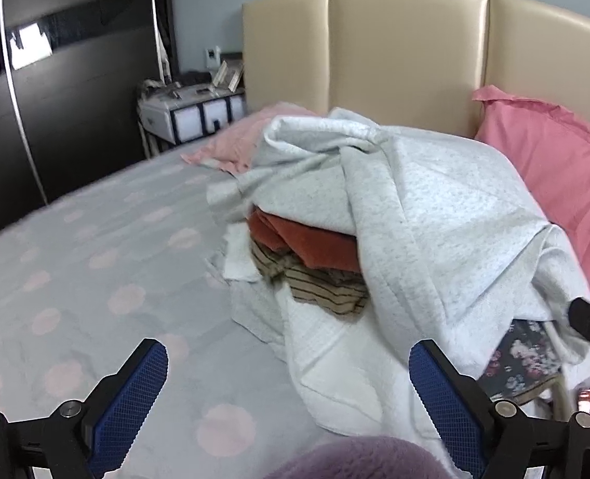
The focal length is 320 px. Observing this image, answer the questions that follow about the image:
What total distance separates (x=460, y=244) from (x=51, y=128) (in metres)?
1.97

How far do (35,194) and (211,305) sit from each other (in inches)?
68.10

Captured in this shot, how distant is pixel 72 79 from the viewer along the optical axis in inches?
51.17

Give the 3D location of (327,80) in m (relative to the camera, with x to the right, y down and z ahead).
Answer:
(0.105, -0.496, 0.908)

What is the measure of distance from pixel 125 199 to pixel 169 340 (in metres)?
0.52

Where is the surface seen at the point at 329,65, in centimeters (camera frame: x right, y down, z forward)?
(10.7, -53.5, 87.6)

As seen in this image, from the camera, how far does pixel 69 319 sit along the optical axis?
441mm

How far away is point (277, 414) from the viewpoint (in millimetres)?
336

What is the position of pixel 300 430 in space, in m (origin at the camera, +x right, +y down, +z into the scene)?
(0.008, 0.218, 0.319)

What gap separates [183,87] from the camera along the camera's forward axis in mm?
1429

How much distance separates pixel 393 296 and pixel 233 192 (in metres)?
0.29

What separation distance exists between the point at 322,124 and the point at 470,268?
25.4 cm

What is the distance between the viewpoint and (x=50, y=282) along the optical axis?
0.52 meters

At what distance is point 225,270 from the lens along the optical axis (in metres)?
0.51

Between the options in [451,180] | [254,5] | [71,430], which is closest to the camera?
[71,430]

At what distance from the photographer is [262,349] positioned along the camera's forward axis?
0.41 meters

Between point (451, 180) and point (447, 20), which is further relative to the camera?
point (447, 20)

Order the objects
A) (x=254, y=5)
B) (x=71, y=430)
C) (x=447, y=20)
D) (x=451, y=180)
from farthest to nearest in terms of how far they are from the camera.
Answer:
(x=254, y=5), (x=447, y=20), (x=451, y=180), (x=71, y=430)

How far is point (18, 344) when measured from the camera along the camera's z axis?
379 mm

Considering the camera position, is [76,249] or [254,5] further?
[254,5]

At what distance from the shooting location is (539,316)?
264 mm

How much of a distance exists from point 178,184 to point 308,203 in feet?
1.95

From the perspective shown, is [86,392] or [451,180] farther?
[86,392]
